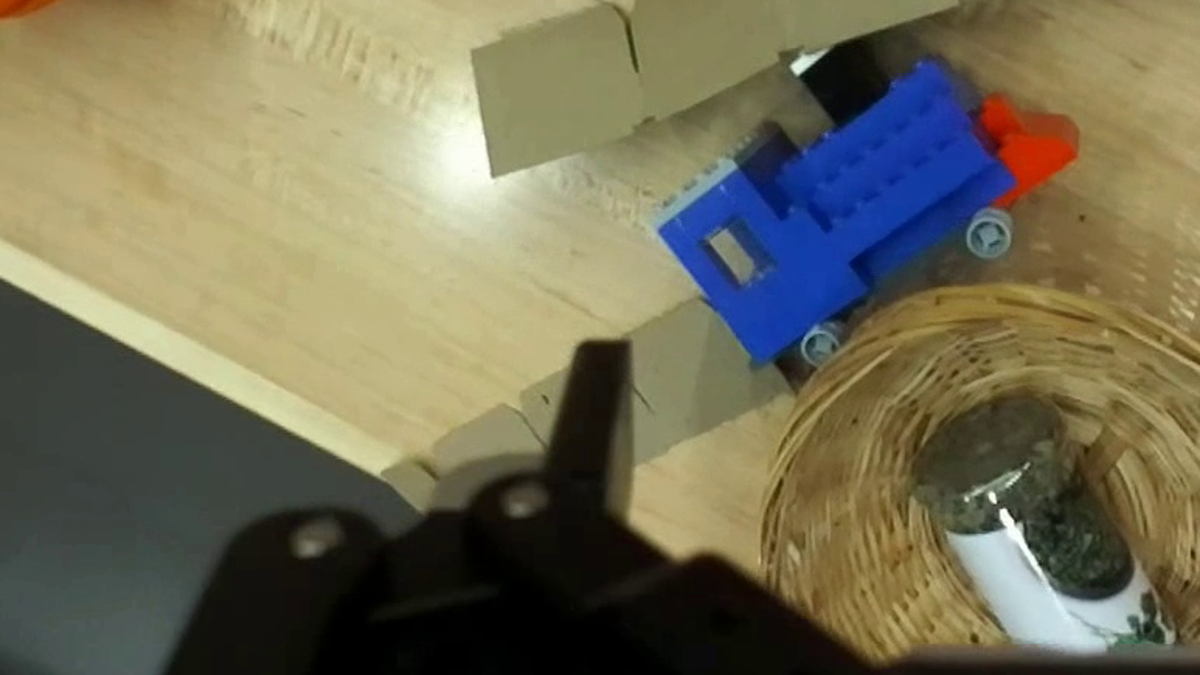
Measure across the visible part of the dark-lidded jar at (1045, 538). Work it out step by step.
Real size ≈ 4.3 cm
Opposite edges: (970, 578), (1102, 509)
Size in the image = √((1102 − 970)² + (578 − 509)²) = 149 px
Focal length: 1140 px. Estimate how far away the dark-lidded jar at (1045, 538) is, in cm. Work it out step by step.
Depth = focal length × real size ÷ size in the image = 1140 × 4.3 ÷ 149 = 32.9 cm
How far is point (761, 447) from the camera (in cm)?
40.2
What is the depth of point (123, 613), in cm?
208.1
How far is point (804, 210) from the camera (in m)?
0.31
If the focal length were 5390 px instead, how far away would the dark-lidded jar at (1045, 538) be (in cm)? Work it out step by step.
Depth = focal length × real size ÷ size in the image = 5390 × 4.3 ÷ 149 = 155.6 cm
